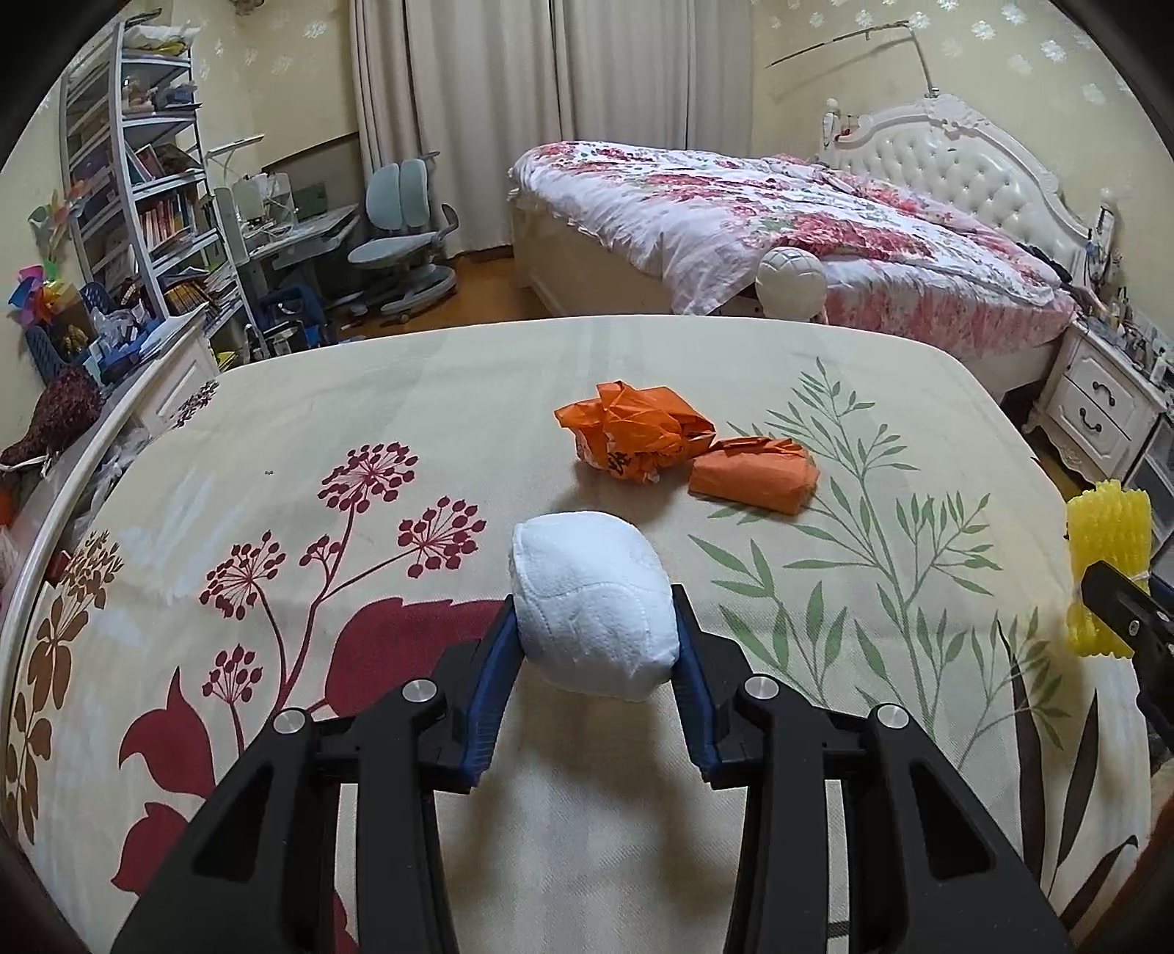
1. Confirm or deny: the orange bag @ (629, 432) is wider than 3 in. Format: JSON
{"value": false}
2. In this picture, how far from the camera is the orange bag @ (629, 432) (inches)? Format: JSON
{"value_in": 6.8}
